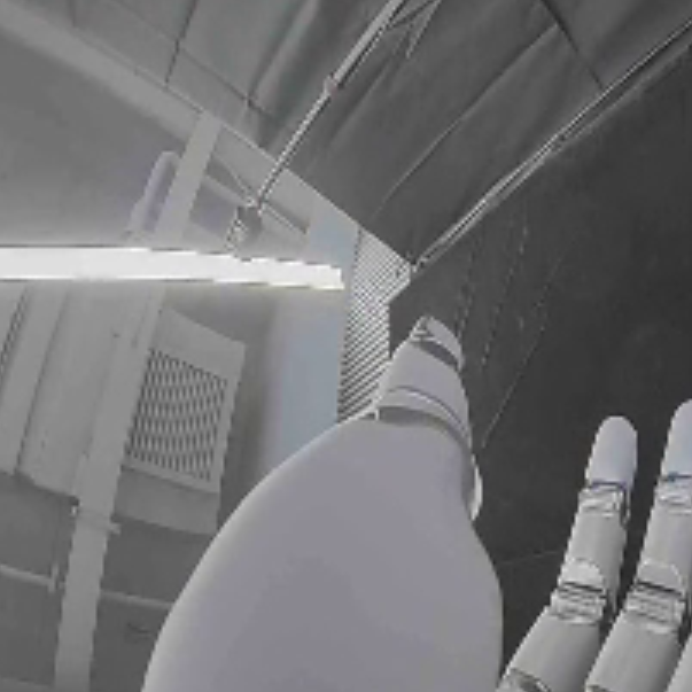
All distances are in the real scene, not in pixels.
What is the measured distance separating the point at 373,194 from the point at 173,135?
1.725 m

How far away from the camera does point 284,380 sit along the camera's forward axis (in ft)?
7.317

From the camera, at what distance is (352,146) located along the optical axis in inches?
51.71

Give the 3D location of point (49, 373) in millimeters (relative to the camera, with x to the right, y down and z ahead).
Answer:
(-1333, 53, 1950)

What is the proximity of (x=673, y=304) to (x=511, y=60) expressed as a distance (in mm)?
640

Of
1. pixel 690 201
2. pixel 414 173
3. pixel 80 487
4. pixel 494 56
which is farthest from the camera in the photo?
pixel 80 487

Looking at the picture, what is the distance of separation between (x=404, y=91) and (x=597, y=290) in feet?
2.150

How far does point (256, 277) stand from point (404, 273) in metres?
0.538

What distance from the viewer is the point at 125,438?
1.845m

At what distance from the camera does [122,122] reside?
2.482 meters

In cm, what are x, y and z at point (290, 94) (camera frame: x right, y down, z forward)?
(-16.5, -54.2, 124.1)

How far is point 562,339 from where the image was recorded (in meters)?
0.890

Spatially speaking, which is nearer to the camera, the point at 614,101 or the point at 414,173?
the point at 614,101

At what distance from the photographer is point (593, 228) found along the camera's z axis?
0.893m

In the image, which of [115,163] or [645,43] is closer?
[645,43]

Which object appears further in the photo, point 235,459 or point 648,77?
point 235,459

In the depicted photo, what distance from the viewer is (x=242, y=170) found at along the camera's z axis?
2.591 meters

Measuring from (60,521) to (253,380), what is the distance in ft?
3.336

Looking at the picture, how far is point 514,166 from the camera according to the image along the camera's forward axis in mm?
1229

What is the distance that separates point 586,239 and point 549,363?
0.233 metres

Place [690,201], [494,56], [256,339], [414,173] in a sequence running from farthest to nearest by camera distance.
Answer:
1. [256,339]
2. [414,173]
3. [494,56]
4. [690,201]

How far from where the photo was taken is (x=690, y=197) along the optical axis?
0.723 metres

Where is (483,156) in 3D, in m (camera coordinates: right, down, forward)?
(0.362, -0.430, 1.237)
